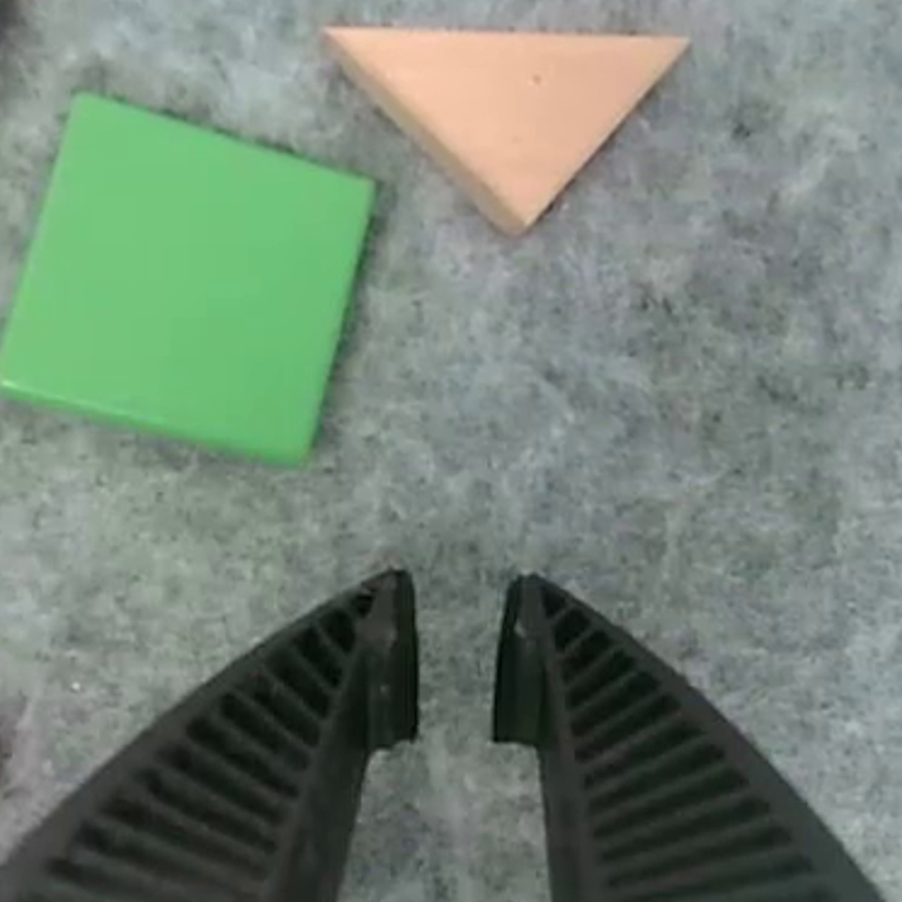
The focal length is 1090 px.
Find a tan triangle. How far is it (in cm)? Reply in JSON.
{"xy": [512, 100], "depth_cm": 13.3}
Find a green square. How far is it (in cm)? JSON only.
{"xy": [187, 277], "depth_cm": 12.0}
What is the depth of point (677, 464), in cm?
14.3
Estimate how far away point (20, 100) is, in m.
0.125
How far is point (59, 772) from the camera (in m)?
0.122
